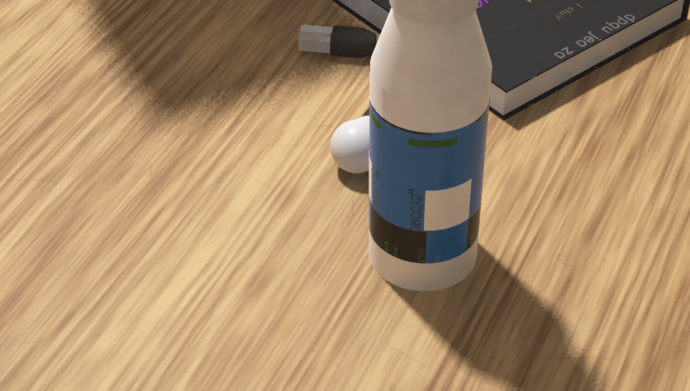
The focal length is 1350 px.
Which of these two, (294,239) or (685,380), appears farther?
(294,239)

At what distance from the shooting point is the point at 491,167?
0.567 meters

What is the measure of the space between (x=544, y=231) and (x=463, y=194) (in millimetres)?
66

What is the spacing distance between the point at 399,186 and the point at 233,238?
0.284 ft

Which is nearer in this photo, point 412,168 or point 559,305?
point 412,168

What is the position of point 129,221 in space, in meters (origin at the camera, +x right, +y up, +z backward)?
(-0.087, -0.010, -0.544)

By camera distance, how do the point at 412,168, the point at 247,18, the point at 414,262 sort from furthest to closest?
the point at 247,18
the point at 414,262
the point at 412,168

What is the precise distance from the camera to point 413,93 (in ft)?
1.484

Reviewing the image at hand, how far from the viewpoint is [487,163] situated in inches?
22.39

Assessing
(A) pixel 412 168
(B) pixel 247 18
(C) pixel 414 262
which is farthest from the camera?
(B) pixel 247 18

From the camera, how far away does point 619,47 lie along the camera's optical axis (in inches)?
24.55

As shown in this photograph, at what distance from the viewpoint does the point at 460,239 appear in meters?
0.501

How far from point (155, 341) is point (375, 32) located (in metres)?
0.212

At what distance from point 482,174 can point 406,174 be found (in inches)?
1.29

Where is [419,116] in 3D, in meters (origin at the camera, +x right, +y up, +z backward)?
(0.025, 0.027, -0.457)

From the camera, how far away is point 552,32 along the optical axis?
0.611m

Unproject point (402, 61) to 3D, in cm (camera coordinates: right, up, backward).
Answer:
(1.9, 4.5, -45.0)

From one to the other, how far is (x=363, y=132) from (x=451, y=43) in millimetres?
112

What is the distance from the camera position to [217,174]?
0.565 m

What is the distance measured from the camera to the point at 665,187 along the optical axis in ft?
1.826

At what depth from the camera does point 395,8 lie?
44.3 cm

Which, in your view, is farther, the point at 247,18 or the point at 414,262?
the point at 247,18

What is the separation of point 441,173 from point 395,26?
57 millimetres
